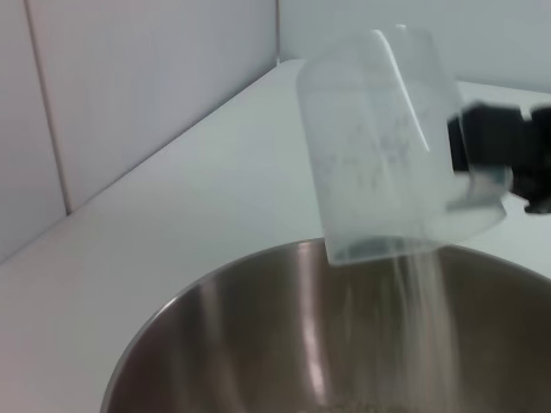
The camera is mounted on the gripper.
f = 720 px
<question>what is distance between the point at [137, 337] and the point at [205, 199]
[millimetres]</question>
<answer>Straight line: 298 millimetres.</answer>
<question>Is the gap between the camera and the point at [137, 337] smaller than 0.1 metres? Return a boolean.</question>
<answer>false</answer>
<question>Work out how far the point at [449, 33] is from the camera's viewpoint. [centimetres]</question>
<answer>I'd say 77.6 centimetres.</answer>
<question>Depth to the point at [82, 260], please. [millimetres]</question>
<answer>Depth: 516 millimetres.</answer>
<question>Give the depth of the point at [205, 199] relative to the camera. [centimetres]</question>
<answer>I'd say 58.4 centimetres.</answer>
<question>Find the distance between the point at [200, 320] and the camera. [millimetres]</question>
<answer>329 millimetres.</answer>
